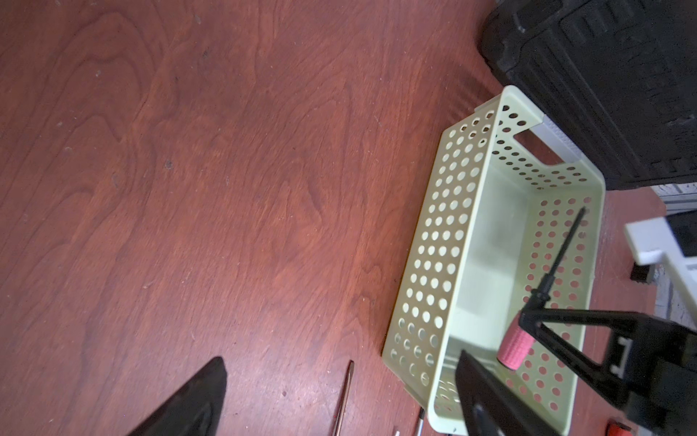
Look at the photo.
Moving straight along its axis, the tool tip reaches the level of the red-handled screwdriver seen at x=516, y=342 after 10.5 centimeters.
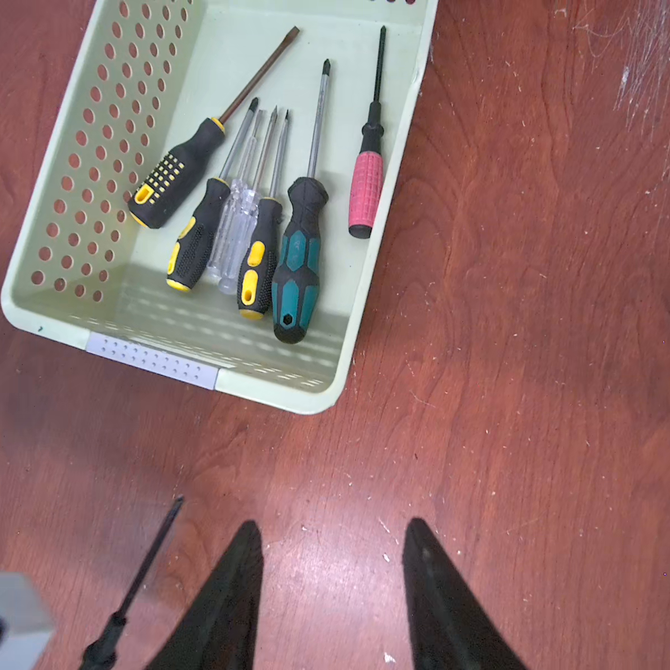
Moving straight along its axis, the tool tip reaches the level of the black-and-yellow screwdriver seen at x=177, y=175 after 24.0 centimeters.
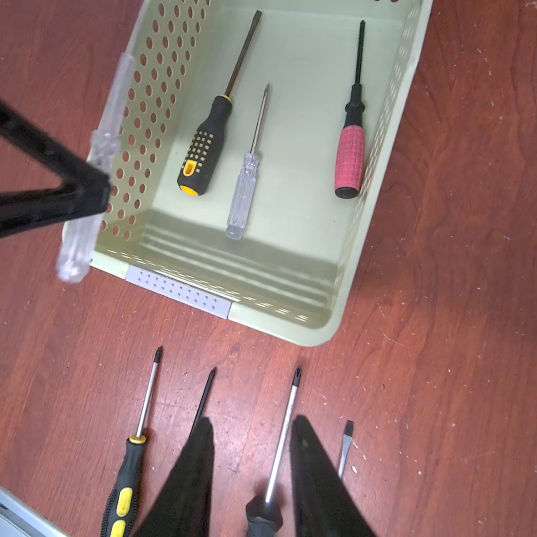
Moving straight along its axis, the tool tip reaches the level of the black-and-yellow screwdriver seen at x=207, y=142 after 23.3 centimeters.
